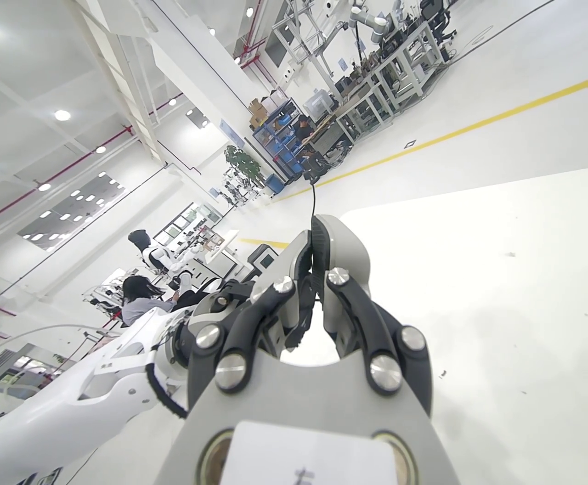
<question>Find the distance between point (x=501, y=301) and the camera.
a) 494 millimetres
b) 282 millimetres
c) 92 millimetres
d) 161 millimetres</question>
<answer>b)</answer>
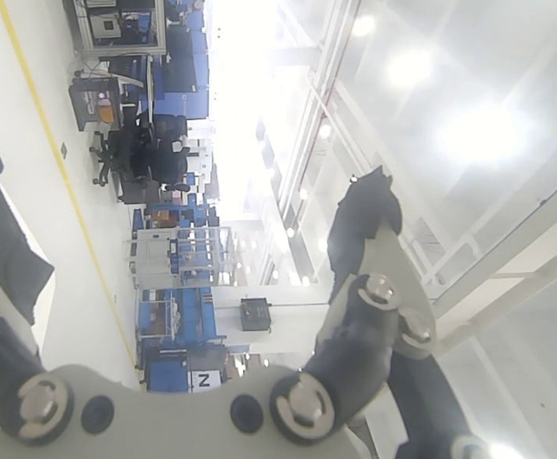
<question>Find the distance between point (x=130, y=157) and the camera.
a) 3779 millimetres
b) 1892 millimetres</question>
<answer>a)</answer>
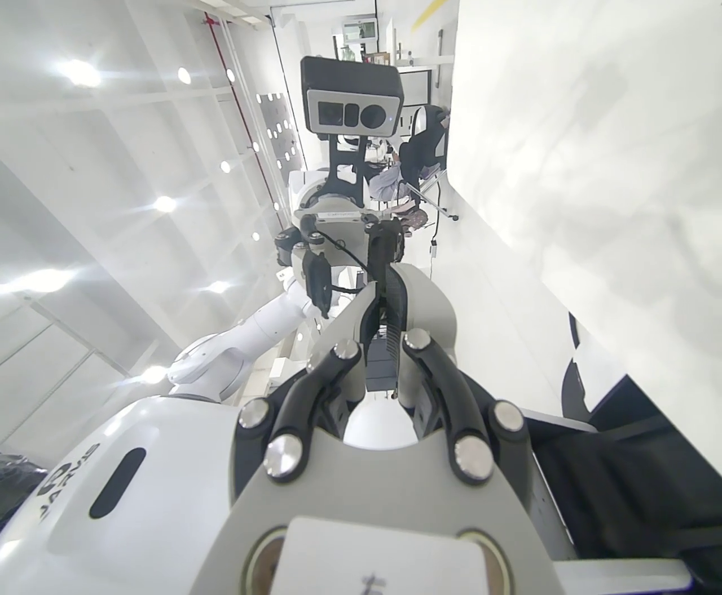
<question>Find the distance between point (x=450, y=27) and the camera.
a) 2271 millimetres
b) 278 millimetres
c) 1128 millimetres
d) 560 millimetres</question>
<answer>a)</answer>
